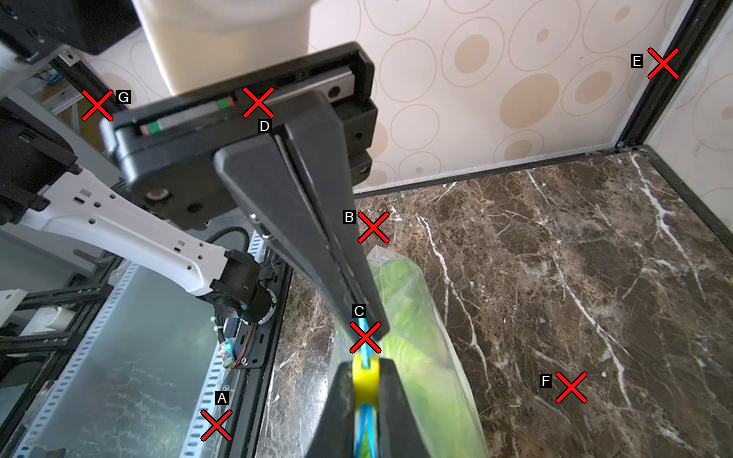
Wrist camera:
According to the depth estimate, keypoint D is 9.5 cm from the camera.
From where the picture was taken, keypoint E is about 44.4 cm away.
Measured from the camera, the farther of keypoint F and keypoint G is keypoint G.
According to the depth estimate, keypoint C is 8.8 cm from the camera.
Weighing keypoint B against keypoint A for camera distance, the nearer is keypoint A.
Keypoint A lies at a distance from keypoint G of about 60.3 cm.
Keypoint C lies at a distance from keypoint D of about 8.7 cm.
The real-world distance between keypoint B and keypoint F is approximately 38.8 cm.
